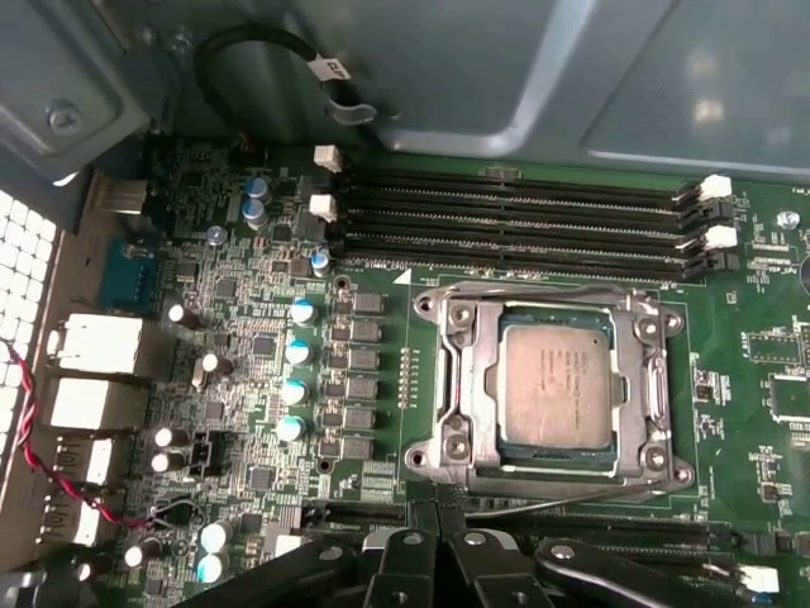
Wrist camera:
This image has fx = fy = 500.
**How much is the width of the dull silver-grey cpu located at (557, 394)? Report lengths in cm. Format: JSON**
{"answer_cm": 4.0}

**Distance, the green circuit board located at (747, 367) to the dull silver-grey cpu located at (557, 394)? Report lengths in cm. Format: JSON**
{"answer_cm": 7.8}

